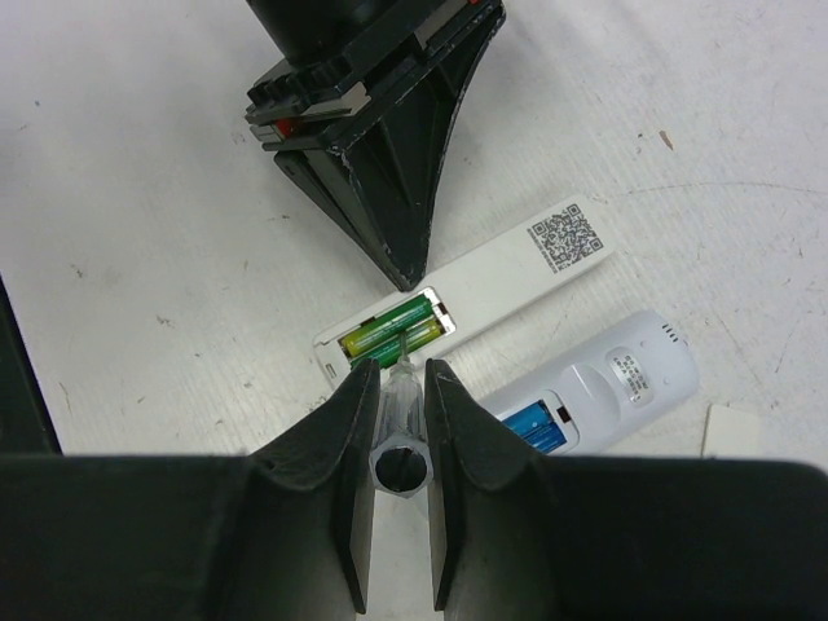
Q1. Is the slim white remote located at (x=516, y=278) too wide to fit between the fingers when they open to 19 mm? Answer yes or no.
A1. yes

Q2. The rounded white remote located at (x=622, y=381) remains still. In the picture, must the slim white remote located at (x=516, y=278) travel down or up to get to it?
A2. down

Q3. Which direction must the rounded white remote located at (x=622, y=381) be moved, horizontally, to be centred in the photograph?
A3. left

